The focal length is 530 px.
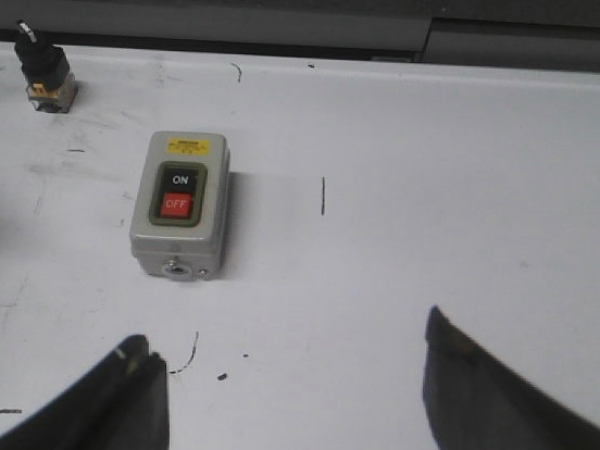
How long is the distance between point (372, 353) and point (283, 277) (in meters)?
0.081

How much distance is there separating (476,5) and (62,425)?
0.474 m

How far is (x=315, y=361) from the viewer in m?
0.352

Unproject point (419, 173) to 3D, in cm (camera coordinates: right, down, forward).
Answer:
(9.8, -4.3, 44.6)

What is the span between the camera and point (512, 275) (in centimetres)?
39.6

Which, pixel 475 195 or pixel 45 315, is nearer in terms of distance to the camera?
pixel 45 315

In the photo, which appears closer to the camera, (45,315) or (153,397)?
(153,397)

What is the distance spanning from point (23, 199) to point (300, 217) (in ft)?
0.706

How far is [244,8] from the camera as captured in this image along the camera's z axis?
47.5 cm

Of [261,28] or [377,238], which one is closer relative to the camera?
[377,238]

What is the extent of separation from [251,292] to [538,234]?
224 mm

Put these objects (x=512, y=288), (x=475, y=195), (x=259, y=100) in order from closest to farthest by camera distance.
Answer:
(x=512, y=288), (x=475, y=195), (x=259, y=100)

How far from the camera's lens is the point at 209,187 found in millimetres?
362

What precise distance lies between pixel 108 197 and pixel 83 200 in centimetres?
1.9

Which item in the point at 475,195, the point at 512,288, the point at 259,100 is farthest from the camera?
the point at 259,100

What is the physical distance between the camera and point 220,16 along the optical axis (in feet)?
1.599

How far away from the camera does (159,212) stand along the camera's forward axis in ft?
1.137

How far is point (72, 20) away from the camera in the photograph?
1.620 ft

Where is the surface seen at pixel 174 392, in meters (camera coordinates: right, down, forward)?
(-0.079, 0.105, 0.336)

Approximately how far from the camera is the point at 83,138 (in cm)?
44.7

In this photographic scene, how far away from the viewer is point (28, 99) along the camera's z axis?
0.468 m

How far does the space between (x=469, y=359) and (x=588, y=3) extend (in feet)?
1.512

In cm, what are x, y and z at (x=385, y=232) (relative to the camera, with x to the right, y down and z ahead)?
(6.5, 0.5, 41.2)
